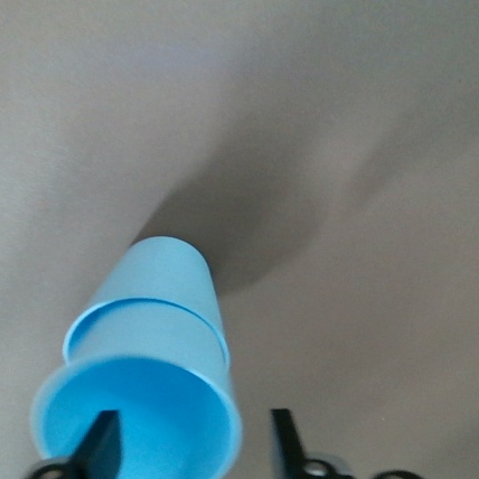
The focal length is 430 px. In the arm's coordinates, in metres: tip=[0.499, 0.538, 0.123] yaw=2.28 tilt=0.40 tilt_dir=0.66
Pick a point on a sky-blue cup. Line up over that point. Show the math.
Sky-blue cup: pixel (147, 356)
Going straight down, the gripper lands at: (209, 269)
Offset right in the image ≈ -0.014 m
Offset up in the image ≈ 0.037 m, after correcting for the viewing angle (in raw pixels, the point is below the landing spot)
Image right, in the arm's axes = (cos(yaw), sin(yaw)) = (cos(2.28), sin(2.28)) = (-0.651, 0.759)
Image up, in the arm's axes = (-sin(yaw), cos(yaw)) = (-0.759, -0.651)
Move = offset right * image right + offset up * image up = -0.014 * (-0.651, 0.759) + 0.037 * (-0.759, -0.651) = (-0.019, -0.035) m
Goal = tip + move = (0.499, 0.538) + (-0.019, -0.035) = (0.480, 0.503) m
Length of the move = sqrt((-0.019)^2 + (-0.035)^2) = 0.040 m
Already lined up (within 0.02 m)? 0.040 >= 0.02, so no
